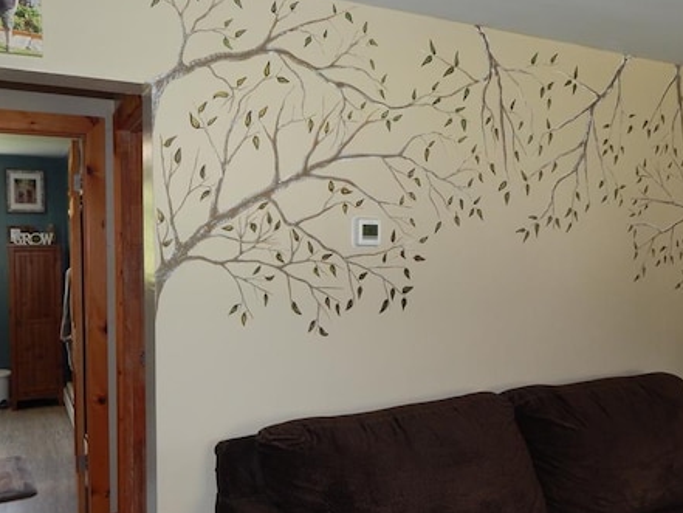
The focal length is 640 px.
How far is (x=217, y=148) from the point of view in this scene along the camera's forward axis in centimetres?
216

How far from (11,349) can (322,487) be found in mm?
4815

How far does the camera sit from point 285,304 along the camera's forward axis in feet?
7.48

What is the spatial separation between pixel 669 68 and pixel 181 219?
248 cm

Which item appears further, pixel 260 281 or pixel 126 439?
pixel 126 439

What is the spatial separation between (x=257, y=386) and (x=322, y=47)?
4.04 feet

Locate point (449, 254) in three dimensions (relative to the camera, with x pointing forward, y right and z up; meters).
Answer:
(2.59, 0.44, 0.01)

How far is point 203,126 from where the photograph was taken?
2.13m

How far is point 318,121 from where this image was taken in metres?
2.31

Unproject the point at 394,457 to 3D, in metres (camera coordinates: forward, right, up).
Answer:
(2.02, 0.17, -0.65)

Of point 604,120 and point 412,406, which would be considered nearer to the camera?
point 412,406

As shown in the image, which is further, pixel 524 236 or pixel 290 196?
pixel 524 236

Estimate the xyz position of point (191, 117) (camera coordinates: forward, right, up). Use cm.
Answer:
(212, -49, 46)

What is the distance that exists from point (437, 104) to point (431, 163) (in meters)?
0.23

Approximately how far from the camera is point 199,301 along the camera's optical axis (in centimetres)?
215

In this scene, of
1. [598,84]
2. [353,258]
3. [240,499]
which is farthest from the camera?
[598,84]

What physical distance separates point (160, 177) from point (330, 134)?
63 centimetres

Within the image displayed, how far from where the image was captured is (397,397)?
2.50 meters

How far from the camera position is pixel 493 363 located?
8.89 feet

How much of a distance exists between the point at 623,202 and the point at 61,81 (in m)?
2.44

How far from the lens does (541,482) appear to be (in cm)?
234

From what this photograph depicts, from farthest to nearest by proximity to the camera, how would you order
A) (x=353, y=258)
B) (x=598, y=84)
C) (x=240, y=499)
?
(x=598, y=84)
(x=353, y=258)
(x=240, y=499)

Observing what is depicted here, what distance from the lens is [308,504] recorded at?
6.29 ft
